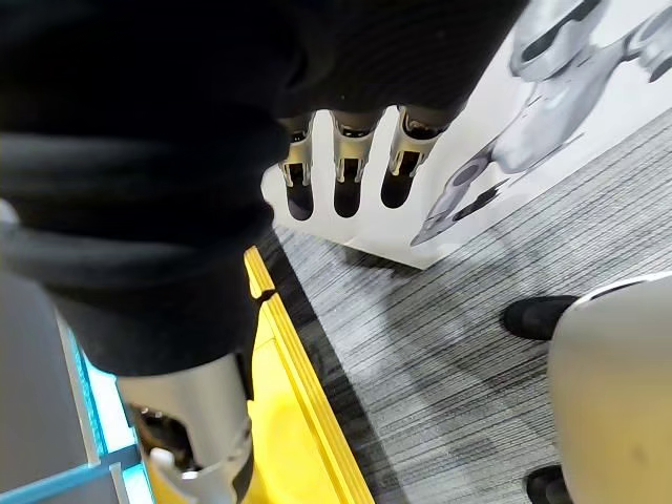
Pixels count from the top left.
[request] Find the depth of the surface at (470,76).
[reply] approx. 66 mm
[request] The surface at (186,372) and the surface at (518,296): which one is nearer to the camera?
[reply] the surface at (186,372)
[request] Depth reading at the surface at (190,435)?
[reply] approx. 71 mm
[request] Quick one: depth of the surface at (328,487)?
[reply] approx. 434 mm
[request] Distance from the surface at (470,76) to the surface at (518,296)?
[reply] approx. 529 mm
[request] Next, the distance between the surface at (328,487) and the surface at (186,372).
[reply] approx. 468 mm
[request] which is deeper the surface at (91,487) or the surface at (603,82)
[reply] the surface at (91,487)
